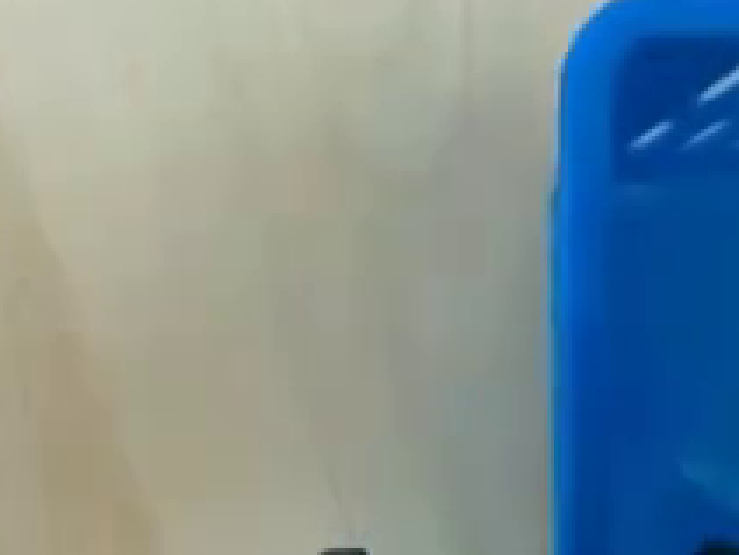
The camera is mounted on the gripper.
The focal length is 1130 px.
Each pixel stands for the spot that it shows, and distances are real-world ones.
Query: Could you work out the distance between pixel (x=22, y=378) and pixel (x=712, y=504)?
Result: 106 mm
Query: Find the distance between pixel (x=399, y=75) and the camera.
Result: 167 mm
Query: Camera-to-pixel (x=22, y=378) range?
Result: 165 mm
